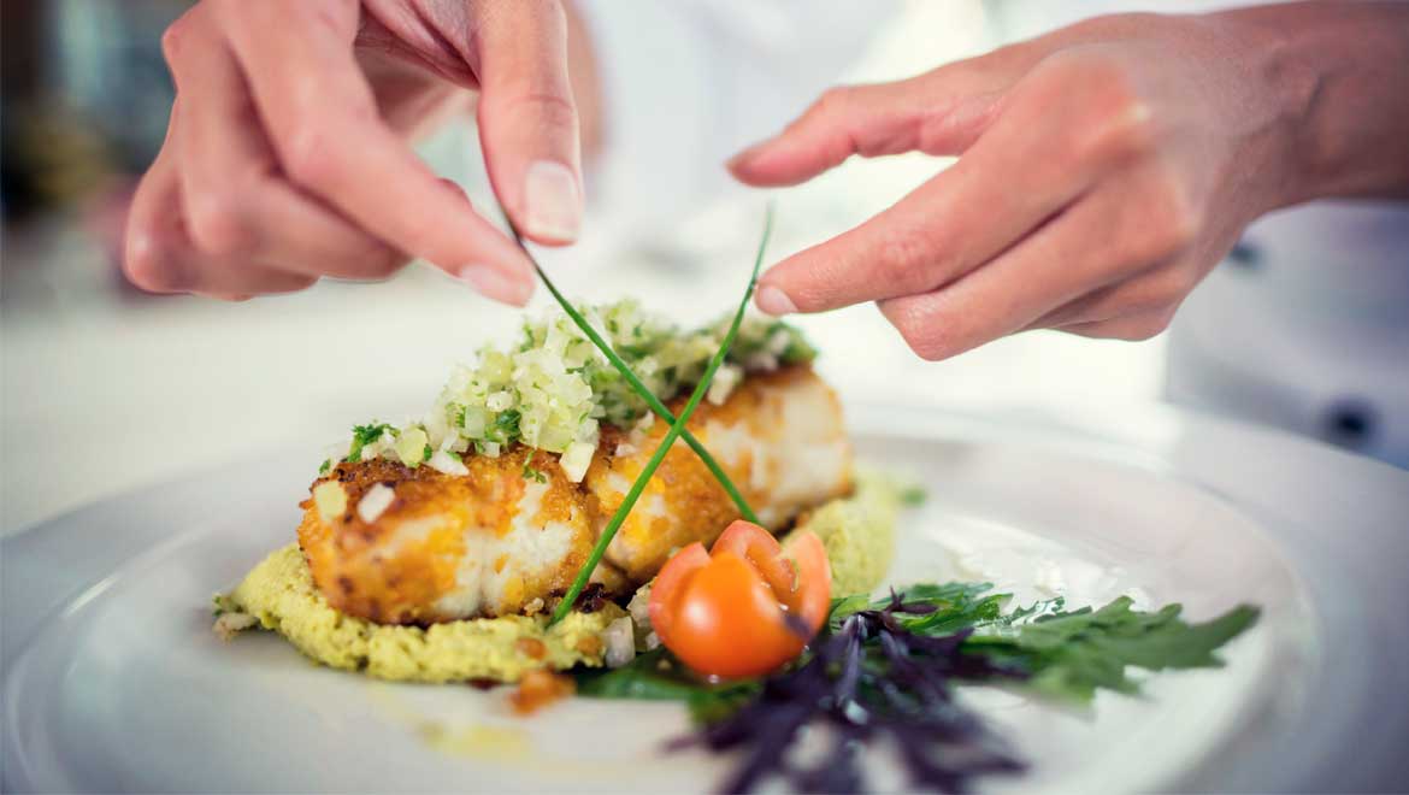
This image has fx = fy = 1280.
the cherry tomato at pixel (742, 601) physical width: 33mm
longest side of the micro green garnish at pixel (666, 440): 89mm
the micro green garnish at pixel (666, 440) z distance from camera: 246mm
